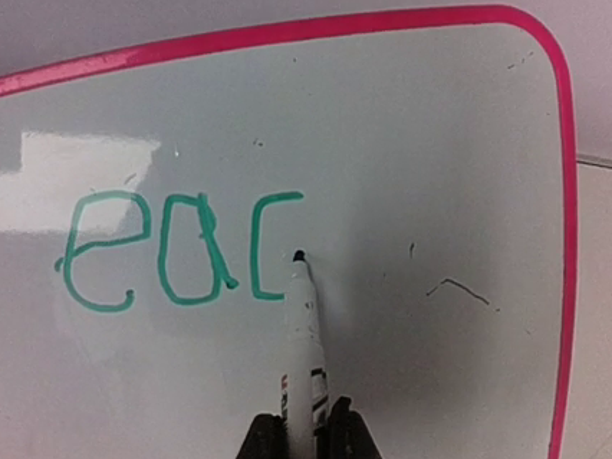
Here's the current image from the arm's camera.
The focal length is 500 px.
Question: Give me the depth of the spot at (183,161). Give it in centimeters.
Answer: Depth: 12.4 cm.

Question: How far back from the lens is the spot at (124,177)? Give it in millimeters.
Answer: 123 mm, roughly.

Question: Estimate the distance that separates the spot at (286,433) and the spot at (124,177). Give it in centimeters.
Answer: Close to 7.6 cm.

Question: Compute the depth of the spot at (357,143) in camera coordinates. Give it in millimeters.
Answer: Around 128 mm.

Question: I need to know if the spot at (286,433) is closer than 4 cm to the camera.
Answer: No

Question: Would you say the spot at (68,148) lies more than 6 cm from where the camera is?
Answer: Yes

